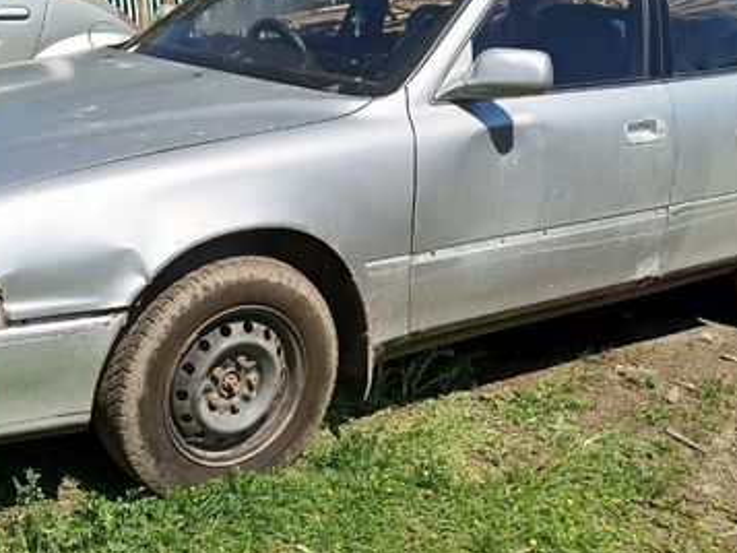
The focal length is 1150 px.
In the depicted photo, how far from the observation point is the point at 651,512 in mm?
3576

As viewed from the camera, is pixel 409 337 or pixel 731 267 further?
pixel 731 267

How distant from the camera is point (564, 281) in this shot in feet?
13.4

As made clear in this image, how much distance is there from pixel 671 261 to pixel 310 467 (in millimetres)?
1727

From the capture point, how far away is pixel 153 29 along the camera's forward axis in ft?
14.6

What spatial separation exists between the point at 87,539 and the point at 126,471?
9.7 inches

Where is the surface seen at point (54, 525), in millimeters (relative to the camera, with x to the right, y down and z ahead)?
(-854, 677, 3074)

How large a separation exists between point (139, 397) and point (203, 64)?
1.42 meters

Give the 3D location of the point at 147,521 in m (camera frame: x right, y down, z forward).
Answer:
(-0.61, 0.68, 3.14)

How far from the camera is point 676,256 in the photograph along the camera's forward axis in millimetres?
4468

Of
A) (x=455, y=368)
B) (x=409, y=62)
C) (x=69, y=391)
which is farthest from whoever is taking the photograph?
(x=455, y=368)

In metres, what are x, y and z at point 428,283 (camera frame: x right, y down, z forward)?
(0.19, 0.02, 3.65)

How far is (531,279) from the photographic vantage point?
3.95 metres

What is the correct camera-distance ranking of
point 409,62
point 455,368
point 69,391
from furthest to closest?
point 455,368 → point 409,62 → point 69,391

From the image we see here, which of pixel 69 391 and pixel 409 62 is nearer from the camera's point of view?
pixel 69 391

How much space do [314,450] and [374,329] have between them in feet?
1.49

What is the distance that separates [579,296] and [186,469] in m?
1.64

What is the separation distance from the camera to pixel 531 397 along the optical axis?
4.29 m

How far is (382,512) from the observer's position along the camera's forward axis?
3347 millimetres

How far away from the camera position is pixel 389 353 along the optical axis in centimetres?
368

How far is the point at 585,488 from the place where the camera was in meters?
3.65

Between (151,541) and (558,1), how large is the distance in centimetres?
233

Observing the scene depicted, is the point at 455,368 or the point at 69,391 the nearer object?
the point at 69,391
